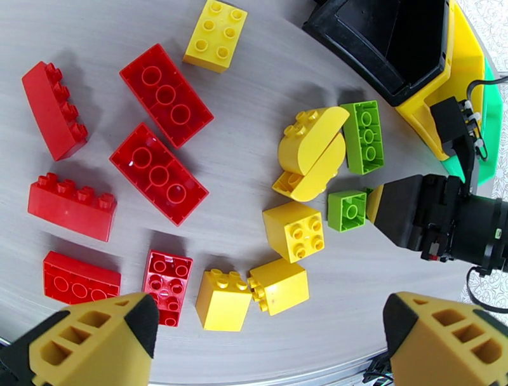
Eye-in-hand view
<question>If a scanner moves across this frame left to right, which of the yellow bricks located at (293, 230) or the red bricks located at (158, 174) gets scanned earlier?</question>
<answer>The red bricks</answer>
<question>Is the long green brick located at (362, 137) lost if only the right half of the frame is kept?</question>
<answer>No</answer>
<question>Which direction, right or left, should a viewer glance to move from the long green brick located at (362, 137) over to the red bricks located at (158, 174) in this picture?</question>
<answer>Left</answer>
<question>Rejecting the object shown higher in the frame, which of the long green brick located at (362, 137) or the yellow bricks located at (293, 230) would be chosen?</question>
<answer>The yellow bricks</answer>
